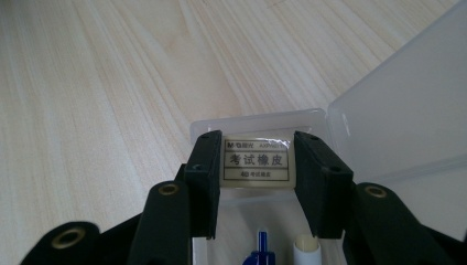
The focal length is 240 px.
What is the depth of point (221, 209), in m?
0.13
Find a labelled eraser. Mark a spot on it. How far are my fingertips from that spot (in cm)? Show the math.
Where the fingertips would meet: at (251, 150), depth ~ 11.2 cm
Labelled eraser: at (257, 158), depth ~ 9.0 cm
Ahead = object depth - fingertip depth = 9.0 - 11.2 = -2.2 cm
Right of the fingertips ~ 0.0 cm
Down from the fingertips ~ 0.1 cm
Total distance = sqrt(ahead**2 + right**2 + down**2) = sqrt((-2.2)**2 + 0.0**2 + 0.1**2) = 2.2 cm
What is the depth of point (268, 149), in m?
0.09
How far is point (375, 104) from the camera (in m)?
0.14
